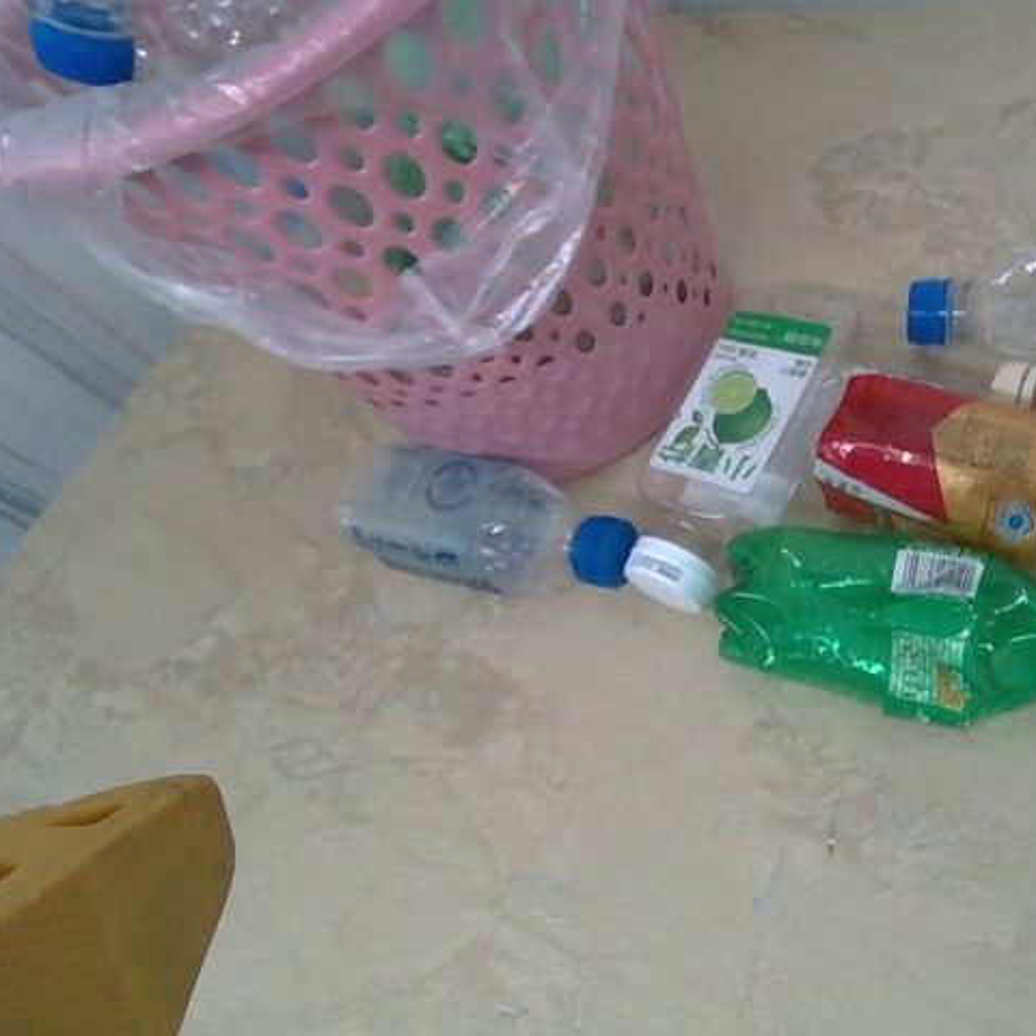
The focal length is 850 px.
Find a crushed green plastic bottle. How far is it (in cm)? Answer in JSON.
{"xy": [909, 629], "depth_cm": 31.9}
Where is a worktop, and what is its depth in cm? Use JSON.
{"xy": [501, 866], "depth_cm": 36.4}
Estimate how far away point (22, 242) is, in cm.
61.7
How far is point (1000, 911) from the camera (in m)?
0.293
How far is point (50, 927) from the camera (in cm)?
6.9
